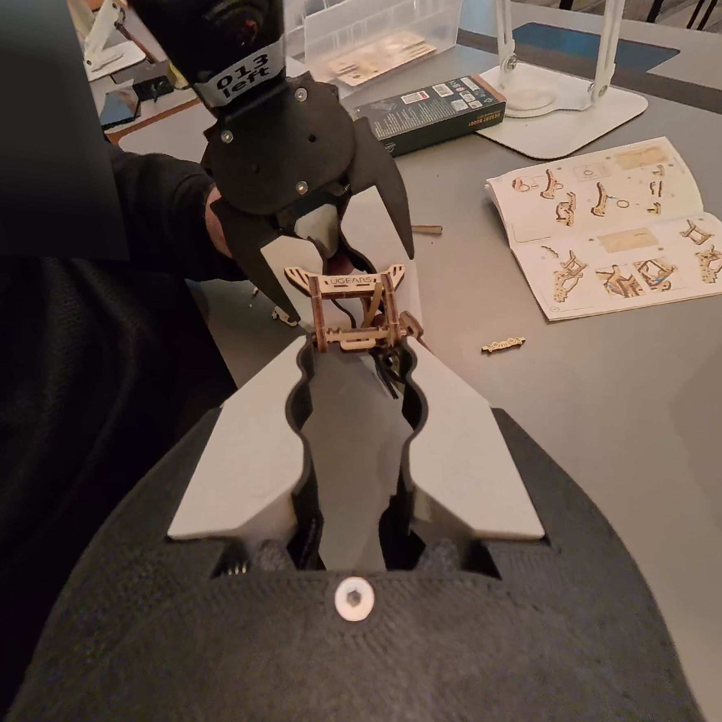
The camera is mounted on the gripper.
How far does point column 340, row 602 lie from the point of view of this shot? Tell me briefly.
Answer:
The camera sees point column 340, row 602 at a depth of 4.8 cm.
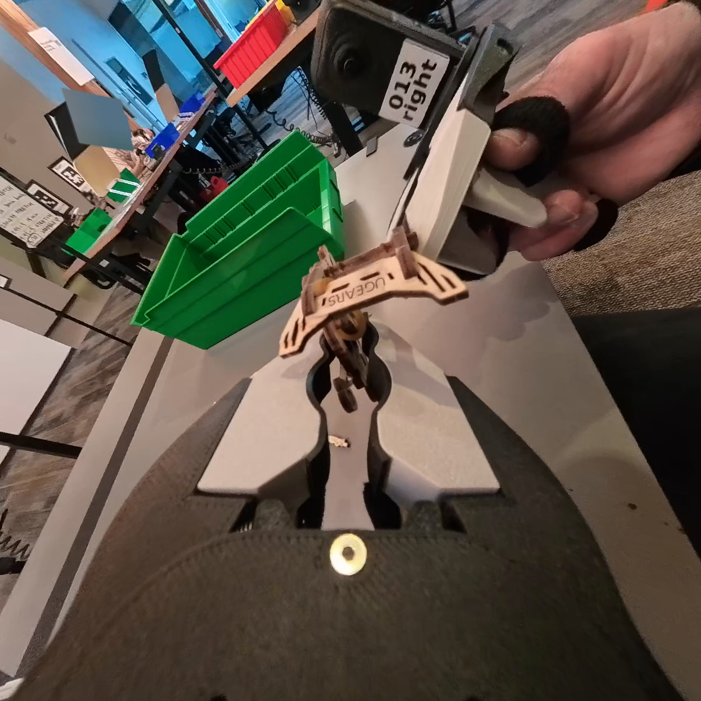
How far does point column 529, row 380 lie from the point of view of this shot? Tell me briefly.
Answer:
The camera sees point column 529, row 380 at a depth of 19.1 cm.
